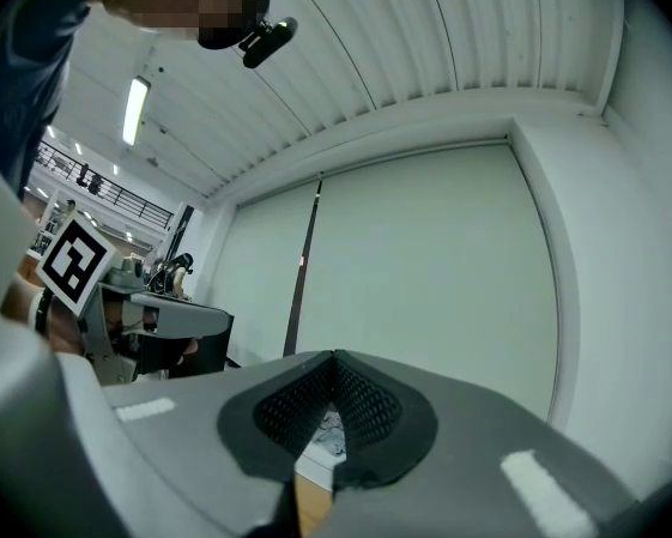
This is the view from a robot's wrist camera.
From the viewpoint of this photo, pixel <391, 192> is 1.22 m away.
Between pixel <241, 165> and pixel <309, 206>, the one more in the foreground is pixel <309, 206>.
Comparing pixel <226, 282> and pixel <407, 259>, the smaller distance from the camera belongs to pixel <407, 259>.
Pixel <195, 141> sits 1.60 m from the camera.
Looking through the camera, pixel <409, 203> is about 1.13 m away.
